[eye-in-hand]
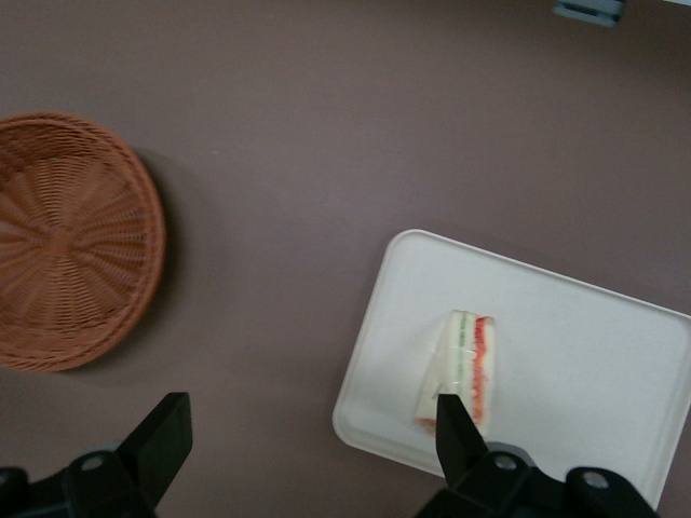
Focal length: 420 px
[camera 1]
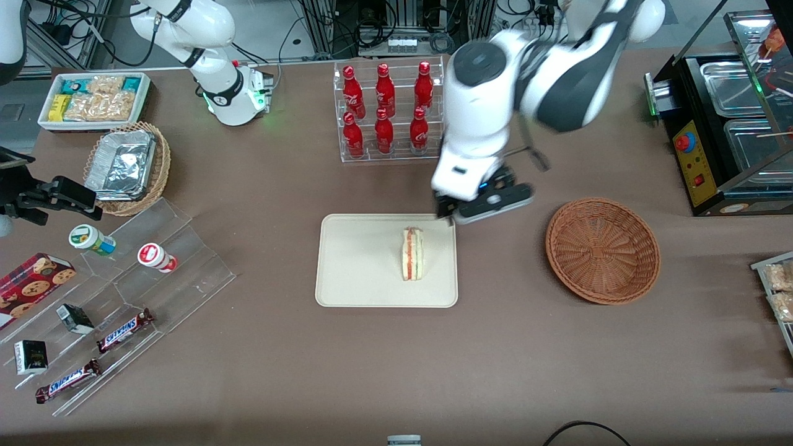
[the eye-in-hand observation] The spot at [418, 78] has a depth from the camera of 50.3 centimeters.
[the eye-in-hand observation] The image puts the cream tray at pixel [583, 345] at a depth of 48.1 centimeters.
